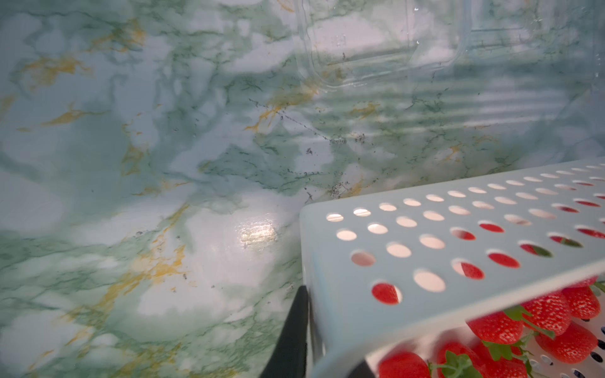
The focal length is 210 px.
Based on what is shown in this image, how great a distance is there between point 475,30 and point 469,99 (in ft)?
0.154

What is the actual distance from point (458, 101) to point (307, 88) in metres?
0.125

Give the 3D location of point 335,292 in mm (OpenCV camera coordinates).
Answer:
(9, 40, 79)

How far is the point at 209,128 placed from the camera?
13.4 cm

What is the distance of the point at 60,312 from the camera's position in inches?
5.46

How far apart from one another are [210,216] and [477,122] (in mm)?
225

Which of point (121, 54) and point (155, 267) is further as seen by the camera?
point (155, 267)

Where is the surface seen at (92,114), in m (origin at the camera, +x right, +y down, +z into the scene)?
(-0.123, -0.034, 0.118)

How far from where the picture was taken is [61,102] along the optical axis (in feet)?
0.374

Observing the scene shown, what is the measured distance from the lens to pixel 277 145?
146 millimetres

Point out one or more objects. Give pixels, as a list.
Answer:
- transparent plastic clamshell container [376,42]

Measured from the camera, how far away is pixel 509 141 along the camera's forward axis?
19.4 cm

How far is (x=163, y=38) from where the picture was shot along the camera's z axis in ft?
0.386

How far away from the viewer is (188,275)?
0.502 ft

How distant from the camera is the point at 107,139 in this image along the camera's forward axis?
12.3 cm

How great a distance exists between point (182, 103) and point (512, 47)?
251mm

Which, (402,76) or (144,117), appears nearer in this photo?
(144,117)
